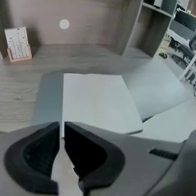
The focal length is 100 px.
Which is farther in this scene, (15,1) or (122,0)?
(122,0)

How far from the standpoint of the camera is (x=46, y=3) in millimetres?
246

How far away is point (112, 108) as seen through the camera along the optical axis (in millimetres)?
303

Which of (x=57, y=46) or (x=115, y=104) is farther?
(x=57, y=46)

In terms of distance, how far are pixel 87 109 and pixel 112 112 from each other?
7.4 cm

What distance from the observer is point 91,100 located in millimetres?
298

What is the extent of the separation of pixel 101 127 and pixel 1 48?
501 mm

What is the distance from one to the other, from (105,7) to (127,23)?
137mm

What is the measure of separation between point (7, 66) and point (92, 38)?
1.547ft

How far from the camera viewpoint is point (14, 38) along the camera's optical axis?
0.230m

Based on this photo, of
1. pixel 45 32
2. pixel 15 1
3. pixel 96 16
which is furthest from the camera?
pixel 96 16

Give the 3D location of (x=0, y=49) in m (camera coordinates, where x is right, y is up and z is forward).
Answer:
(-0.403, 0.195, 0.228)

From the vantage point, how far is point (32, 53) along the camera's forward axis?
13.39 inches

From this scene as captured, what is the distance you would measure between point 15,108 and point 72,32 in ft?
1.482

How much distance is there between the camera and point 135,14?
13.47 inches

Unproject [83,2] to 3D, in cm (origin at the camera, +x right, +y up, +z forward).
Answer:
(-2.8, 43.0, 30.9)

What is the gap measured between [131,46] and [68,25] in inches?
17.82

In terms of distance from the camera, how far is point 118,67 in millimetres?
440

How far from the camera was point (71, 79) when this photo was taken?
1.067ft

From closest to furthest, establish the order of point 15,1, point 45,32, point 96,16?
point 15,1
point 45,32
point 96,16

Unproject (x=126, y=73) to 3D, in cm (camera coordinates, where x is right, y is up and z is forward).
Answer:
(12.7, 10.4, 43.3)

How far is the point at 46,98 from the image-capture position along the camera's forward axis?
25.7 cm
